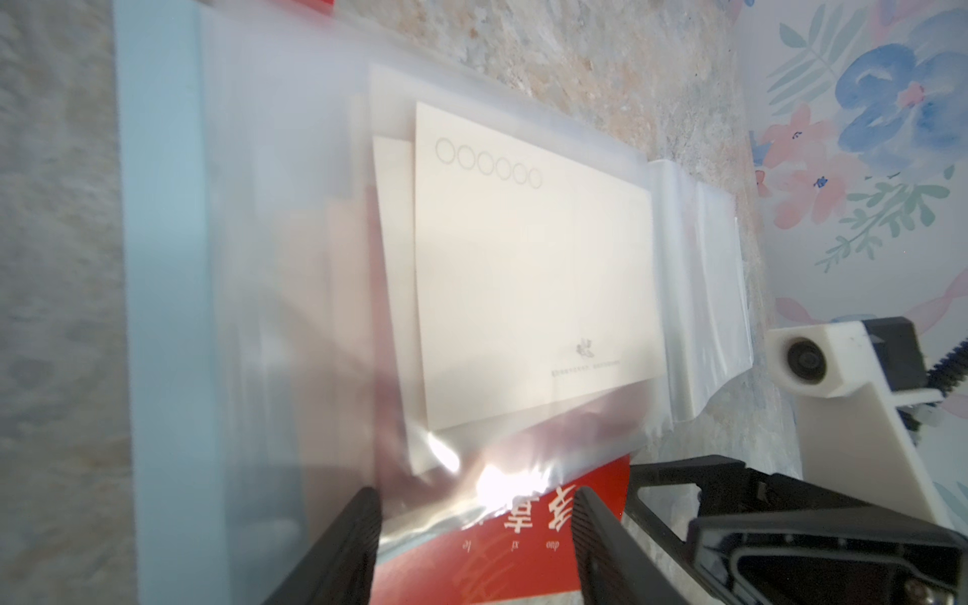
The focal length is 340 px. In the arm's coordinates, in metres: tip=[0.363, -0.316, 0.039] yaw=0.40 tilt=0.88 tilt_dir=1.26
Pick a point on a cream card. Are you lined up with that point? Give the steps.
Cream card: at (539, 303)
Going straight down, the gripper lands at: (458, 490)
Offset right in the image ≈ 0.031 m
Offset up in the image ≈ 0.055 m
Image right, in the arm's axes = (cos(yaw), sin(yaw)) = (cos(0.40), sin(0.40)) = (0.921, 0.389)
Image up, in the arm's axes = (-sin(yaw), cos(yaw)) = (-0.389, 0.921)
Move = offset right × image right + offset up × image up = 0.031 × (0.921, 0.389) + 0.055 × (-0.389, 0.921) = (0.007, 0.063) m
Goal = tip + move = (0.363, -0.316) + (0.007, 0.063) = (0.370, -0.253) m
Distance to move = √(0.007² + 0.063²) = 0.063 m
Lined up (within 0.02 m)? 0.063 ≥ 0.02, so no
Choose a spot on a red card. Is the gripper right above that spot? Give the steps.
Red card: at (508, 557)
Going straight down, the gripper lands at: (458, 490)
Offset right in the image ≈ 0.034 m
Offset up in the image ≈ -0.034 m
Image right, in the arm's axes = (cos(yaw), sin(yaw)) = (cos(0.40), sin(0.40)) = (0.921, 0.389)
Image up, in the arm's axes = (-sin(yaw), cos(yaw)) = (-0.389, 0.921)
Move = offset right × image right + offset up × image up = 0.034 × (0.921, 0.389) + (-0.034) × (-0.389, 0.921) = (0.045, -0.018) m
Goal = tip + move = (0.363, -0.316) + (0.045, -0.018) = (0.408, -0.334) m
Distance to move = √(0.045² + (-0.018)²) = 0.048 m
Lined up (within 0.02 m)? 0.048 ≥ 0.02, so no
